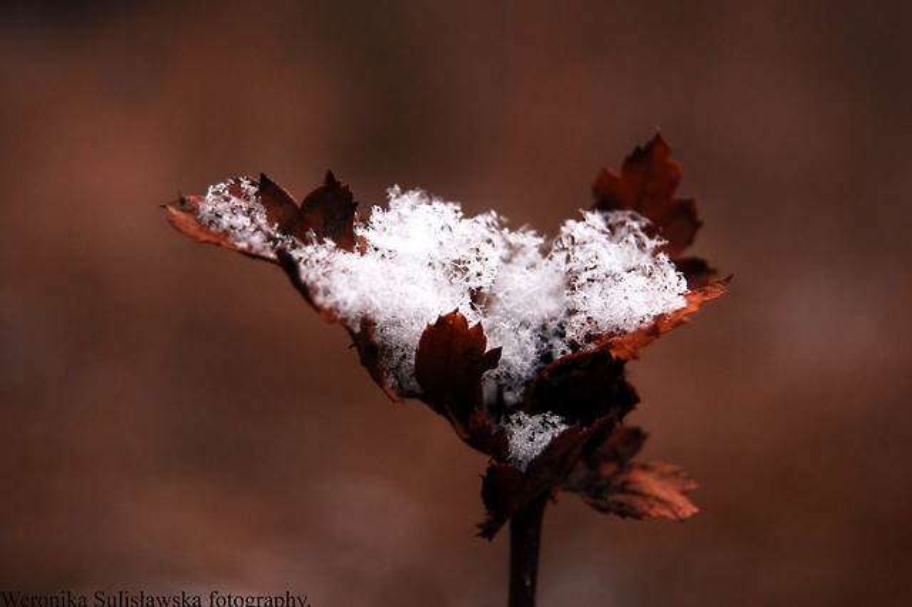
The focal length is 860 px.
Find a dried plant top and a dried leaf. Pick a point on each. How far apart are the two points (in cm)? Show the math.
Dried plant top: pixel (488, 305), depth ≈ 4.5 cm
Dried leaf: pixel (656, 203), depth ≈ 5.0 cm
Difference in the image plane ≈ 1.2 cm
Depth difference = 5.0 - 4.5 = 0.5 cm
Distance = sqrt(difference in the image plane^2 + depth difference^2) = sqrt(1.2^2 + 0.5^2) = 1.3 cm
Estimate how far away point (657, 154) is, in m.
0.049
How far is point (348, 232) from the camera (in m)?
0.042
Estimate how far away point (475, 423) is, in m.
0.040
